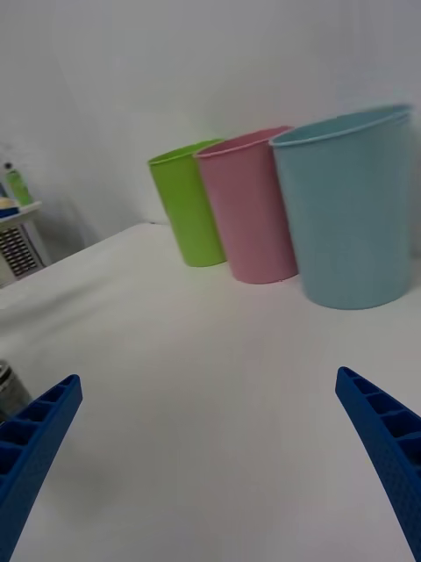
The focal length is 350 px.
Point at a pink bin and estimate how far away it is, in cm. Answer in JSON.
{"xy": [243, 190], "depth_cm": 50.2}
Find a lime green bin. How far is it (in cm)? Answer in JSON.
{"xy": [179, 182], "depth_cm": 63.1}
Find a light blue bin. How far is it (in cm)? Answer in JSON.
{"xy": [346, 198], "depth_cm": 38.2}
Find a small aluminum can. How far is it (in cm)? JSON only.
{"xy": [13, 397], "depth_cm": 35.7}
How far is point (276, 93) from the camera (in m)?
0.572
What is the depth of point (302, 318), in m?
0.466
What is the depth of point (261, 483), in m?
0.281
